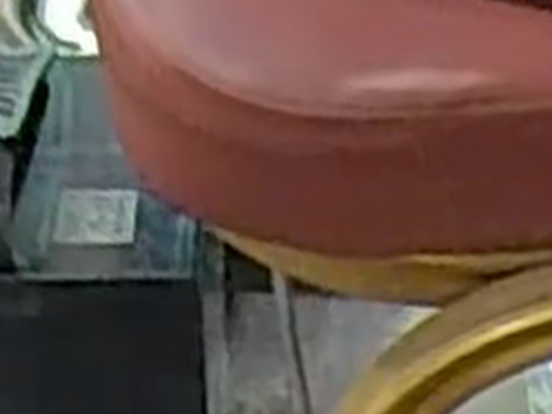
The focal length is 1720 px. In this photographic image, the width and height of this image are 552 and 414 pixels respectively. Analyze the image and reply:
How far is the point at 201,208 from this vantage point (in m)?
0.564

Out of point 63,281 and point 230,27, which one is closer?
point 230,27

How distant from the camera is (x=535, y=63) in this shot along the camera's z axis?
1.696 ft

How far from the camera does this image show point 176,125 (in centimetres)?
53.6

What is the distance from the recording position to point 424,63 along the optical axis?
514mm

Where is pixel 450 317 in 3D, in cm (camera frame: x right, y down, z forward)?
(5.7, 3.6, 56.8)

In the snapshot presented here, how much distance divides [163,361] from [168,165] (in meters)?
0.239

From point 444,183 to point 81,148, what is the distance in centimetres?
30.1

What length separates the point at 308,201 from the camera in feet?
1.780

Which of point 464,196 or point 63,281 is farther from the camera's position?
point 63,281

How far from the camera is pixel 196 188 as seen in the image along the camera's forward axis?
1.820ft

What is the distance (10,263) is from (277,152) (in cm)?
23.2

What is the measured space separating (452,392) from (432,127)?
9.7 centimetres

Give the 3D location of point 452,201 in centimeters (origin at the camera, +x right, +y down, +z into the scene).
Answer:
(5.5, -0.2, 54.0)

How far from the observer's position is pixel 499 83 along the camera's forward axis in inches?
20.29

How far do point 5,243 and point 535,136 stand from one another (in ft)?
0.904

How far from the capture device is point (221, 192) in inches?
21.72

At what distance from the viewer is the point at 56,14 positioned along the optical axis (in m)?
1.149

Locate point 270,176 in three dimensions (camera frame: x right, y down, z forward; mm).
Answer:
(-2, -9, 538)

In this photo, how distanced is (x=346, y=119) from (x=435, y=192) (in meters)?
0.041

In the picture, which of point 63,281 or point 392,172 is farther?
point 63,281
